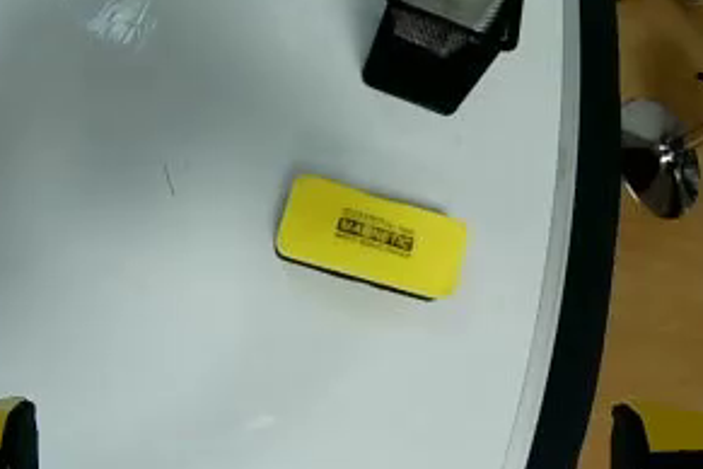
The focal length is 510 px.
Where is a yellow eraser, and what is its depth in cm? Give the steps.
Position in the image: (351, 233)
Opposite edges: (285, 213), (459, 264)
Apparent size = sqrt((459 - 285)^2 + (264 - 213)^2) = 181 px
Actual size: about 10.7 cm
Distance from the camera = focal length * actual size / apparent size = 510 * 10.7 / 181 = 30.1 cm
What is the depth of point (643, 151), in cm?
130.0
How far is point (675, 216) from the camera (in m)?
1.24
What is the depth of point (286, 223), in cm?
29.0
